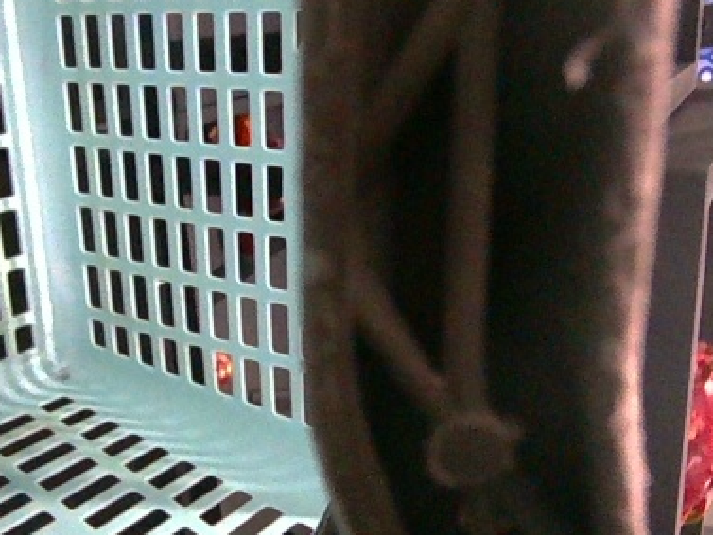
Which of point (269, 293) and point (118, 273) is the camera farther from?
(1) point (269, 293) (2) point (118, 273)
2
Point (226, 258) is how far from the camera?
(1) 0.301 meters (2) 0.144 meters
1
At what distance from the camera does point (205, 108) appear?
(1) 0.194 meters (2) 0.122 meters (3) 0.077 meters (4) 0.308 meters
4
